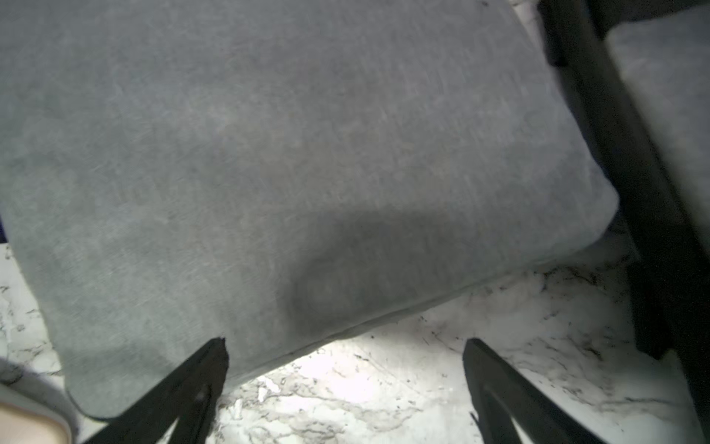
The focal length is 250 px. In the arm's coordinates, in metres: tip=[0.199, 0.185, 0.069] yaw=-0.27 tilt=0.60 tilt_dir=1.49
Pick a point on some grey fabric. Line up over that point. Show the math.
Grey fabric: pixel (272, 168)
Going straight down, the gripper lands at: (359, 331)
Gap right in the picture ≈ -0.045 m
Gap up in the picture ≈ 0.080 m
Picture right, in the arm's axes = (cos(yaw), sin(yaw)) = (cos(-0.27), sin(-0.27)) = (0.964, -0.267)
Picture up, in the arm's axes = (-sin(yaw), cos(yaw)) = (0.267, 0.964)
Move = gap right × picture right + gap up × picture up = -0.045 × (0.964, -0.267) + 0.080 × (0.267, 0.964) = (-0.022, 0.089) m
Target = tip + move = (0.199, 0.185) + (-0.022, 0.089) = (0.177, 0.274) m
Length of the move = √((-0.022)² + 0.089²) = 0.092 m
Lined up before the move (within 0.02 m)? 0.092 ≥ 0.02, so no
